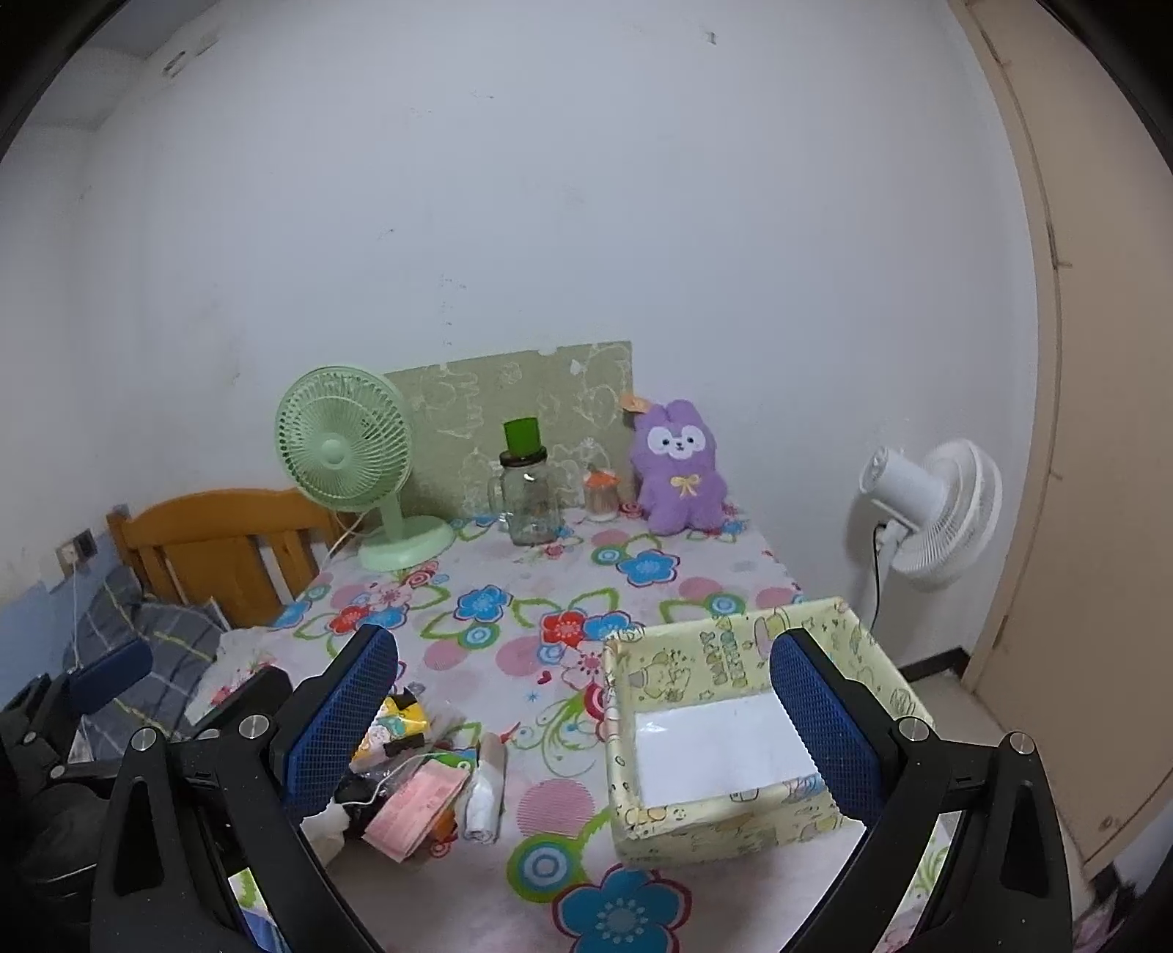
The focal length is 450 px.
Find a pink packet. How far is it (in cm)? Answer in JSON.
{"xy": [413, 808], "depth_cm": 24.5}
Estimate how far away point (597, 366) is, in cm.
72.3
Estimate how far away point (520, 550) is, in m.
0.667
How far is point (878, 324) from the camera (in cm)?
67.3
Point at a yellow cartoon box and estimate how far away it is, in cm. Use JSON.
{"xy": [715, 660], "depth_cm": 32.0}
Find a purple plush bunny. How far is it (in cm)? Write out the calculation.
Pixel: (674, 448)
Endpoints: (639, 475), (715, 461)
Size in the image = √((715 - 639)² + (475 - 461)²) = 77 px
Real size ≈ 11.9 cm
Distance from the camera = focal length · real size / size in the image = 450 · 11.9 / 77 = 69.5 cm
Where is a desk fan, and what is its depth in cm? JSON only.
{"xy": [344, 432], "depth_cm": 52.5}
